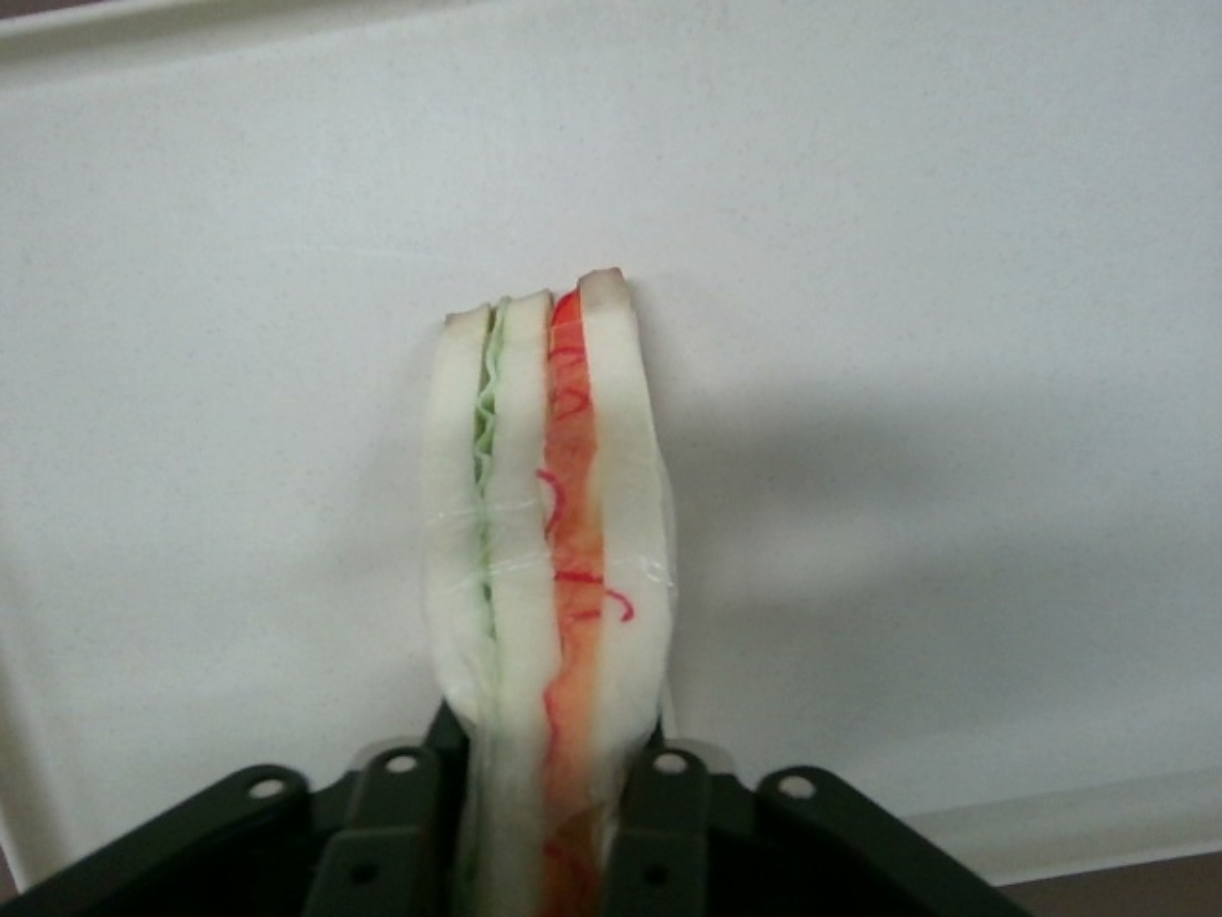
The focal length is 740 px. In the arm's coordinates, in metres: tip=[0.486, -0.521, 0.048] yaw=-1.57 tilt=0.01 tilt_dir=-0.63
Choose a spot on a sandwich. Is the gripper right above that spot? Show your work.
Sandwich: at (550, 574)
Going straight down, the gripper lands at: (561, 705)
Gap right in the picture ~ 0.000 m
Gap up in the picture ~ 0.039 m
Picture right, in the arm's axes = (cos(yaw), sin(yaw)) = (cos(-1.57), sin(-1.57)) = (0.001, -1.000)
Picture up, in the arm's axes = (-sin(yaw), cos(yaw)) = (1.000, 0.001)
Move = gap right * picture right + gap up * picture up = 0.000 * (0.001, -1.000) + 0.039 * (1.000, 0.001) = (0.039, 0.000) m
Target = tip + move = (0.486, -0.521) + (0.039, 0.000) = (0.525, -0.521) m
Distance to move = sqrt(0.039**2 + 0.000**2) = 0.039 m
Lined up (within 0.02 m)? 0.039 >= 0.02, so no
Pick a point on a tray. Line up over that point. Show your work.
Tray: at (953, 287)
Going straight down, the gripper lands at: (561, 705)
Gap right in the picture ~ 0.101 m
Gap up in the picture ~ 0.093 m
Picture right, in the arm's axes = (cos(yaw), sin(yaw)) = (cos(-1.57), sin(-1.57)) = (0.001, -1.000)
Picture up, in the arm's axes = (-sin(yaw), cos(yaw)) = (1.000, 0.001)
Move = gap right * picture right + gap up * picture up = 0.101 * (0.001, -1.000) + 0.093 * (1.000, 0.001) = (0.093, -0.101) m
Target = tip + move = (0.486, -0.521) + (0.093, -0.101) = (0.579, -0.622) m
Distance to move = sqrt(0.093**2 + (-0.101)**2) = 0.137 m
Lined up already (within 0.02 m)? 0.137 >= 0.02, so no
